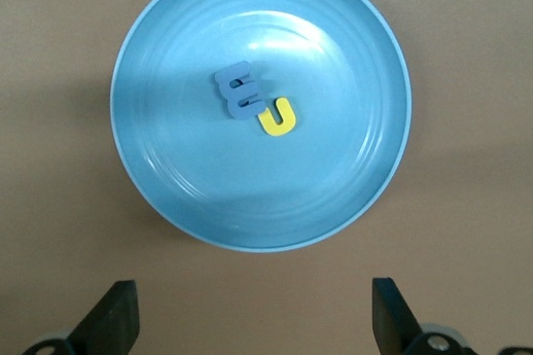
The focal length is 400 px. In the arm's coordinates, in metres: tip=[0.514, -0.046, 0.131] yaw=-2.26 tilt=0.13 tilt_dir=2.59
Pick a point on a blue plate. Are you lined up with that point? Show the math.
Blue plate: at (244, 188)
Going straight down, the gripper lands at: (261, 177)
Error right in the picture: about -0.014 m
Error up in the picture: about -0.009 m
Picture right, in the arm's axes = (cos(yaw), sin(yaw)) = (cos(-2.26), sin(-2.26)) = (-0.636, -0.772)
Picture up, in the arm's axes = (-sin(yaw), cos(yaw)) = (0.772, -0.636)
Move = error right * picture right + error up * picture up = -0.014 * (-0.636, -0.772) + (-0.009) * (0.772, -0.636) = (0.002, 0.017) m
New position = tip + move = (0.514, -0.046) + (0.002, 0.017) = (0.516, -0.029) m
Length of the move = sqrt(0.002^2 + 0.017^2) = 0.017 m
Lined up (within 0.02 m)? 0.017 < 0.02, so yes
